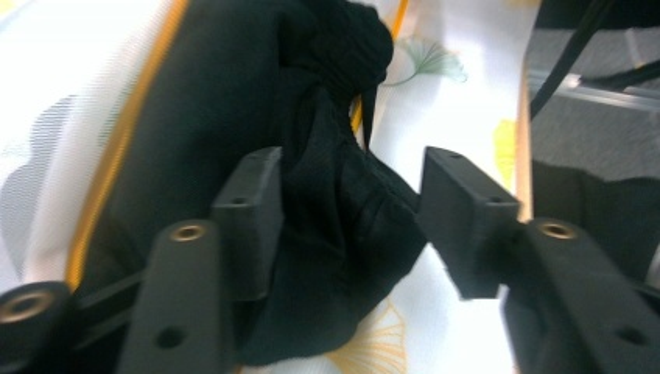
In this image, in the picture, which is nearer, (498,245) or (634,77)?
(498,245)

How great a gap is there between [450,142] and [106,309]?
0.586 feet

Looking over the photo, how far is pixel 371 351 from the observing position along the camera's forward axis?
136 mm

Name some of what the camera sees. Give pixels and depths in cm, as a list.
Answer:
- black garment (327, 226): 12.3 cm

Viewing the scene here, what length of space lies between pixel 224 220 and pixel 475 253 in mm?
54

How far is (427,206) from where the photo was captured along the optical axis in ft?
0.31

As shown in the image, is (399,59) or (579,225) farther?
(579,225)

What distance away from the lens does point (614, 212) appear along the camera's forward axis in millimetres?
290

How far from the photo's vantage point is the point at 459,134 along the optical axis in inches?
7.73

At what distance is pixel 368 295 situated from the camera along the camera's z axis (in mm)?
132

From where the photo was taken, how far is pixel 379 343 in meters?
0.14

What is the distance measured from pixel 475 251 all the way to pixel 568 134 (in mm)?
1297

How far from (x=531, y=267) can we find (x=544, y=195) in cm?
30.0

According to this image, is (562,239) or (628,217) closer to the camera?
(562,239)

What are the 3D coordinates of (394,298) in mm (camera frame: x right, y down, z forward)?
(29, 49, 148)

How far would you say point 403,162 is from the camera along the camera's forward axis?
18.7 cm

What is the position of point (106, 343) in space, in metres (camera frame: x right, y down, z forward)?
(-0.039, 0.027, 0.058)

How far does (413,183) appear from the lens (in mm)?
180
